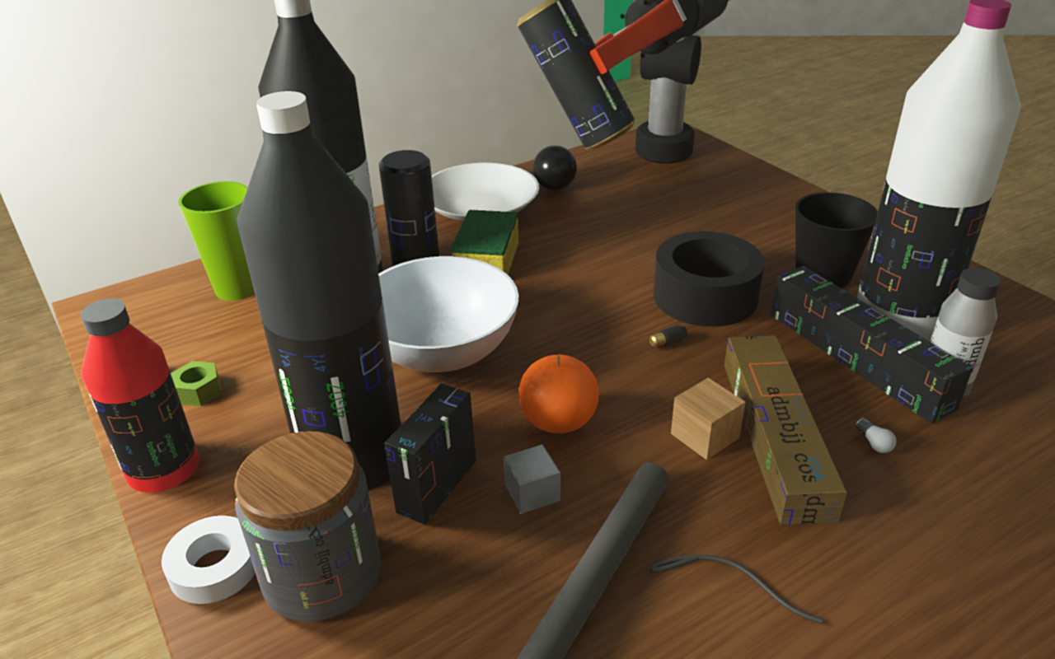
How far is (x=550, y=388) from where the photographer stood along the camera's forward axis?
701 mm

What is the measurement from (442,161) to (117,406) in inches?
31.19

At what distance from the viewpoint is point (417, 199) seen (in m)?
0.883

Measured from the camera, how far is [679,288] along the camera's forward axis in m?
0.849

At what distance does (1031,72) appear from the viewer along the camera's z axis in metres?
3.169

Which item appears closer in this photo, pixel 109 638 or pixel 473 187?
pixel 473 187

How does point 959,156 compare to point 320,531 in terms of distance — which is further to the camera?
point 959,156

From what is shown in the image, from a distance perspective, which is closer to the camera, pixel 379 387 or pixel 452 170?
pixel 379 387

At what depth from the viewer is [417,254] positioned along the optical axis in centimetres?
91.9

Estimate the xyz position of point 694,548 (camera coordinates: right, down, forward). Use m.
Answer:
(0.124, 0.162, 0.636)

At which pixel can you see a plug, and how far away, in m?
[668,336], 0.826 m

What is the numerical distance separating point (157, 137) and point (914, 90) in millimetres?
880

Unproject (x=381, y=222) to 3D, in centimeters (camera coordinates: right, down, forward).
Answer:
(-17.9, -13.2, 105.2)

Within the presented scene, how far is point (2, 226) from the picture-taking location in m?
2.391

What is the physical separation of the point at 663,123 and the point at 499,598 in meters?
0.742

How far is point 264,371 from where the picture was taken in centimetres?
81.8

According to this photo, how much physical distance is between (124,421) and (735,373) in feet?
1.659

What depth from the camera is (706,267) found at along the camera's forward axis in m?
0.926
